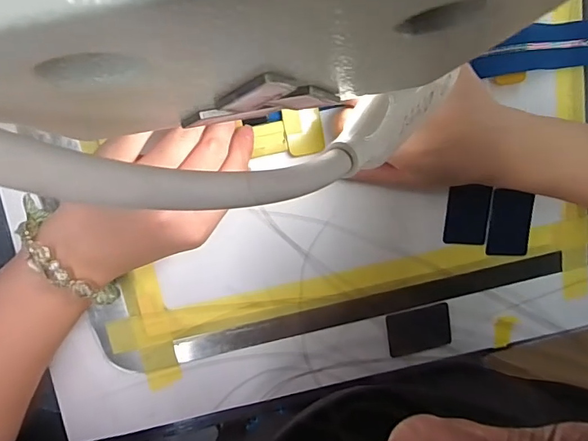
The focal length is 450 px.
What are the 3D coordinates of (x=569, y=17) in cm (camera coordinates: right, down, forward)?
(20.3, -15.0, 32.9)

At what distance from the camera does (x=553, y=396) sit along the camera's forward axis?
1.021 ft

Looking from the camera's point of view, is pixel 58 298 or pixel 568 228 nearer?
pixel 58 298

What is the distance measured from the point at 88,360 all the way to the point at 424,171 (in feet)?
0.846

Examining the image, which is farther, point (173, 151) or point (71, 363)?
point (71, 363)

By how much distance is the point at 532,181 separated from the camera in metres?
0.296

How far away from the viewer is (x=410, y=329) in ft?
1.145

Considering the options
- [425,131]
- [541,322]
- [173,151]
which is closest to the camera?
[173,151]

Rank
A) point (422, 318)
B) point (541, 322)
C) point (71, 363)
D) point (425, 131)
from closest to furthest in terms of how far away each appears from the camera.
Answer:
point (425, 131) < point (71, 363) < point (422, 318) < point (541, 322)

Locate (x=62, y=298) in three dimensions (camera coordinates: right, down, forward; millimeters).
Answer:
(-131, 44, 253)

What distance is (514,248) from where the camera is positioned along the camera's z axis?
0.349 m

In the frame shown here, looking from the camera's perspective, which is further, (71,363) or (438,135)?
(71,363)

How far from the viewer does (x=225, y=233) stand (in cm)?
34.0

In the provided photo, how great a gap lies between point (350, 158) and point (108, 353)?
0.837ft

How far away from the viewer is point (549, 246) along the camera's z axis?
1.164 feet

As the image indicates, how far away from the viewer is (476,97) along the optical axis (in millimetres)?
269

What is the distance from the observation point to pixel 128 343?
309 millimetres

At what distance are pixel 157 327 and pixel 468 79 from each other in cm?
25.9

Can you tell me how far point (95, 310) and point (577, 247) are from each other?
37.0 centimetres

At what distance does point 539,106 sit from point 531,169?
0.241 ft

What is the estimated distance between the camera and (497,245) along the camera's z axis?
347 mm

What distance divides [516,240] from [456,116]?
5.47 inches

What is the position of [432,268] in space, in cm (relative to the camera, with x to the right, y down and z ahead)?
(10.7, 3.7, 34.4)
